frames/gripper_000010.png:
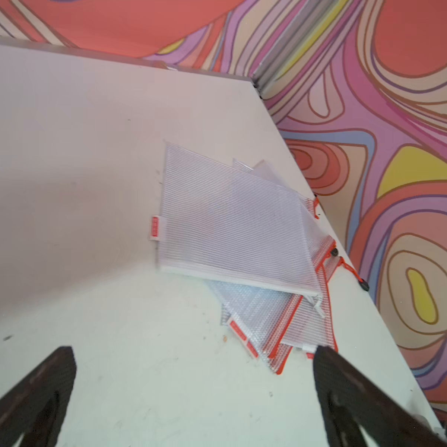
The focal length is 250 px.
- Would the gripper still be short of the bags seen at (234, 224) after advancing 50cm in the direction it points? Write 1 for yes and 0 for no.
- 0
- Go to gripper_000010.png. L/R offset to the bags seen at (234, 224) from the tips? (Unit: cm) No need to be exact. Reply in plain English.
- Roughly 6cm to the right for the bags seen at (234, 224).
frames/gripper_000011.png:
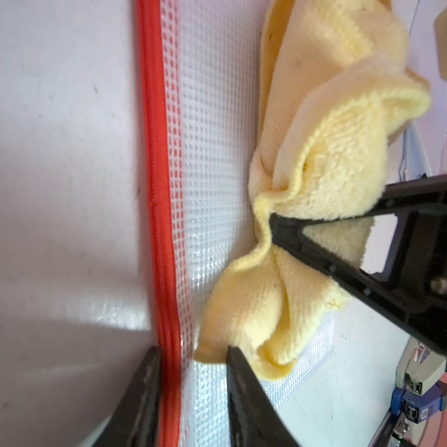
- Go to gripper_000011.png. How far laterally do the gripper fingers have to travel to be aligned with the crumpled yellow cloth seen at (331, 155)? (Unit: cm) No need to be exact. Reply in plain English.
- Looks like 5cm to the right.
